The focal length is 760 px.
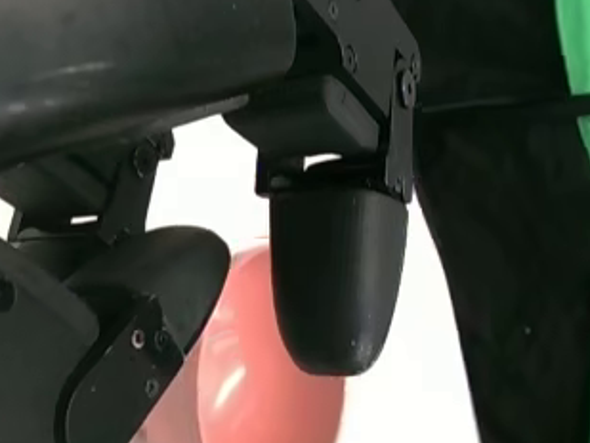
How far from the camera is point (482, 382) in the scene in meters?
1.01

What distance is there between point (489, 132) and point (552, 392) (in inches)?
13.91

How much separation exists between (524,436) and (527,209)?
0.33 metres

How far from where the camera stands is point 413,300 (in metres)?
0.61

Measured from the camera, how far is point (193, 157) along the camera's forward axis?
37.6 cm

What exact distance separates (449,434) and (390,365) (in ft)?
0.49

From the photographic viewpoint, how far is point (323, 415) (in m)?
0.36

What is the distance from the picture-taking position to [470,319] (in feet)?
3.25

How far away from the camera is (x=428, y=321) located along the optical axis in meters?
0.64

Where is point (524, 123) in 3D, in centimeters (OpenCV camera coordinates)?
(26.2, -11.2, 86.9)

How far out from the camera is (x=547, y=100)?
2.746 feet

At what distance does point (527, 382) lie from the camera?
0.98 m

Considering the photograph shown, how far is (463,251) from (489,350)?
0.14 metres

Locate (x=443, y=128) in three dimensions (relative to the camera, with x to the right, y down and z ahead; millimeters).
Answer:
(181, -112, 924)

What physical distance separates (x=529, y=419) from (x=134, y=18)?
1.03 metres

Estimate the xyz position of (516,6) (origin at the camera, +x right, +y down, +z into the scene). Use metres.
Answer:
(0.244, -0.236, 0.842)

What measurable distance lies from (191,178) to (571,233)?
2.140 ft

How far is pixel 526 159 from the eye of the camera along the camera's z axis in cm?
89.7
